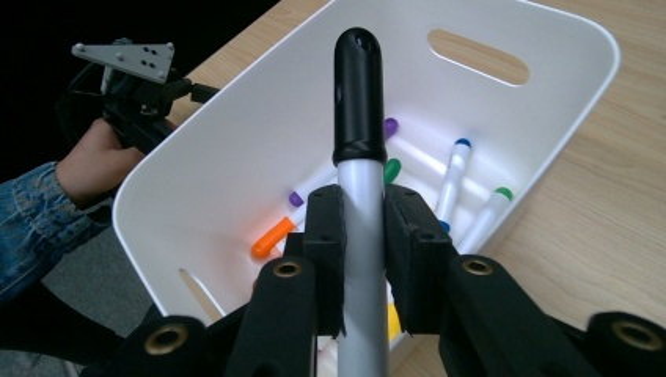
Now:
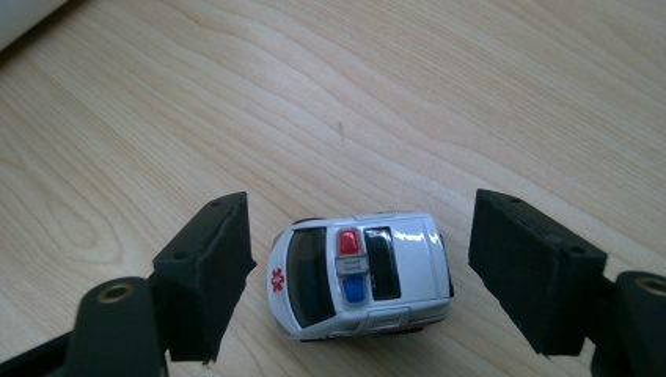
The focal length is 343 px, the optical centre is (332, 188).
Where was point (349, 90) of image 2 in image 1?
out of view
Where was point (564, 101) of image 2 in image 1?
out of view
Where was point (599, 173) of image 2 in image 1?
out of view
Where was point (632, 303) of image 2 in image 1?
on the gripper
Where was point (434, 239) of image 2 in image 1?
out of view
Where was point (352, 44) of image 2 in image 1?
out of view
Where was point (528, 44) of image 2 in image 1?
out of view
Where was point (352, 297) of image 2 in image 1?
out of view
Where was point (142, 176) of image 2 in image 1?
out of view
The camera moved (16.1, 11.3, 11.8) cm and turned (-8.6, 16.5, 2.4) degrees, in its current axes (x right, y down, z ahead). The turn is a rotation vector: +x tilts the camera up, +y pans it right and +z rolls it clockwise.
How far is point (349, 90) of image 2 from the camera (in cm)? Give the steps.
In image 1: out of view, so can't triangulate
Depth ≈ 16.6 cm
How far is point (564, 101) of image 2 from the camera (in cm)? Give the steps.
In image 1: out of view, so can't triangulate
Depth ≈ 16.5 cm
